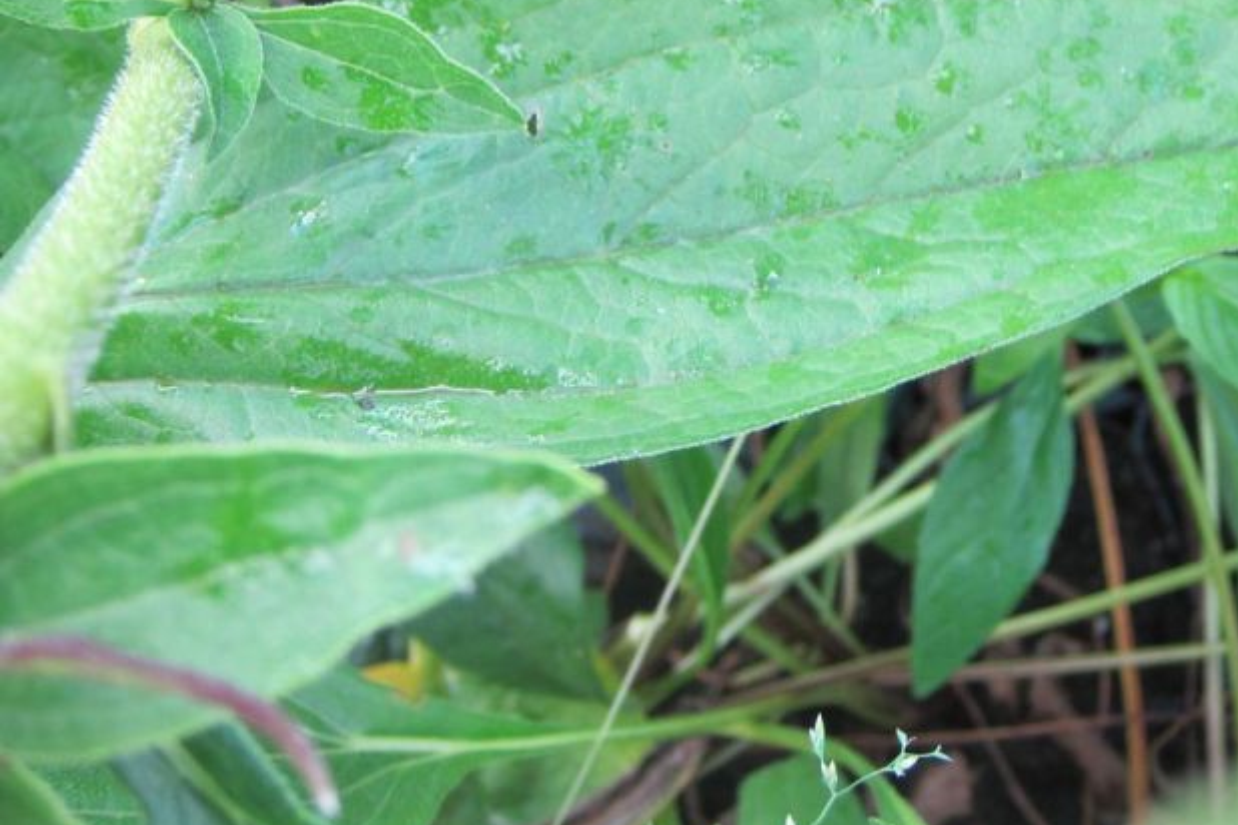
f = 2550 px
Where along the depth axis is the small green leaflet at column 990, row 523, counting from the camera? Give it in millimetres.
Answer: Estimated at 270 millimetres.
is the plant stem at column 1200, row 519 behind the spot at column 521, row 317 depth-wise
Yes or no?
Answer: Yes
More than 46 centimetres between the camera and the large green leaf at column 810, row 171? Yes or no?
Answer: No
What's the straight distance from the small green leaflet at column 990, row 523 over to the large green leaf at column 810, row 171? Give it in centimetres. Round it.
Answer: Around 7 centimetres.
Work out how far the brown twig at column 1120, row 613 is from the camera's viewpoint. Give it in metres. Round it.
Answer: It's about 0.31 metres away.
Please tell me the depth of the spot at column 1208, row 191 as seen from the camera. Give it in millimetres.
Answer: It's roughly 212 millimetres from the lens.
